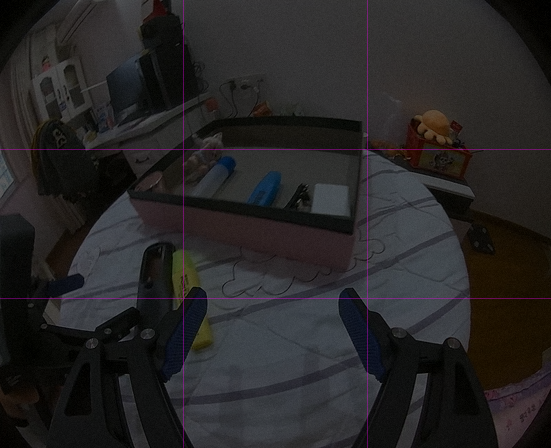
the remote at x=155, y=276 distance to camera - 18.9 cm
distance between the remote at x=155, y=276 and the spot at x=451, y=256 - 30.8 cm
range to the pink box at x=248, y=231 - 19.1 cm
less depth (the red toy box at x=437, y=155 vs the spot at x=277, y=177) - The spot at x=277, y=177
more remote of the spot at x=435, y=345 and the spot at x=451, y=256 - The spot at x=451, y=256
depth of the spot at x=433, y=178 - 73.8 cm
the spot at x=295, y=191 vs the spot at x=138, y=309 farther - The spot at x=295, y=191
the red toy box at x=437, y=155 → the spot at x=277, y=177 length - 92.5 cm
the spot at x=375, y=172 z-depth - 26.9 cm
